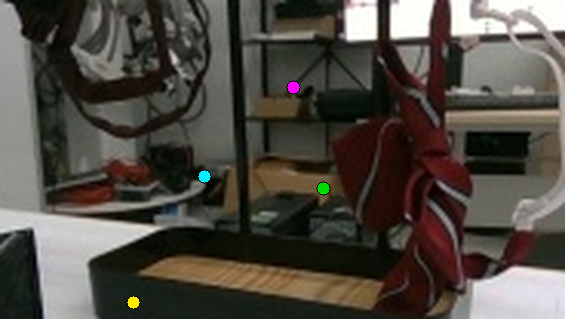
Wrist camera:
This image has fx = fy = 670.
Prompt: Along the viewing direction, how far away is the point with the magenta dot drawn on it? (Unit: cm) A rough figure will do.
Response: Roughly 348 centimetres.

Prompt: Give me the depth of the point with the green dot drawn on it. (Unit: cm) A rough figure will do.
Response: Roughly 262 centimetres.

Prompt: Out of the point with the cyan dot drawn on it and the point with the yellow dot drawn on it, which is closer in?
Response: The point with the yellow dot drawn on it.

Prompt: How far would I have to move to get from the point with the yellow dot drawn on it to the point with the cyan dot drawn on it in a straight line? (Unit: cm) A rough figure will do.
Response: Roughly 307 centimetres.

